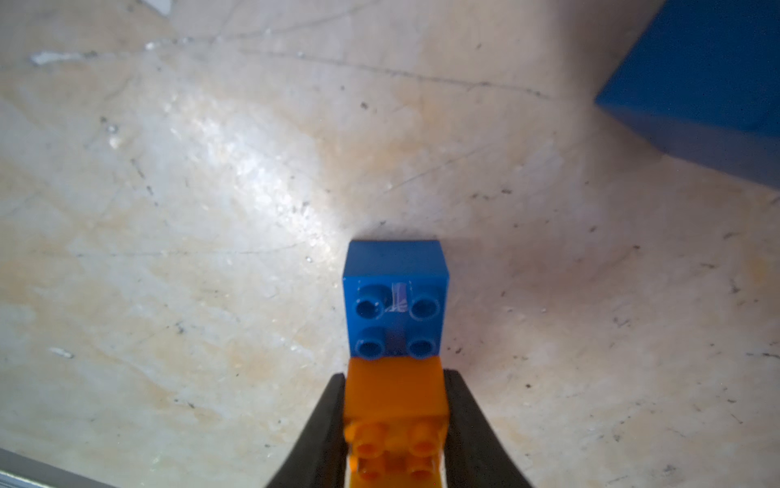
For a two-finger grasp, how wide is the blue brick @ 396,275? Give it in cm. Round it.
Something like 3 cm.

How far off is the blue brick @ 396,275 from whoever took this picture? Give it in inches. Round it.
It's roughly 3 in from the lens.

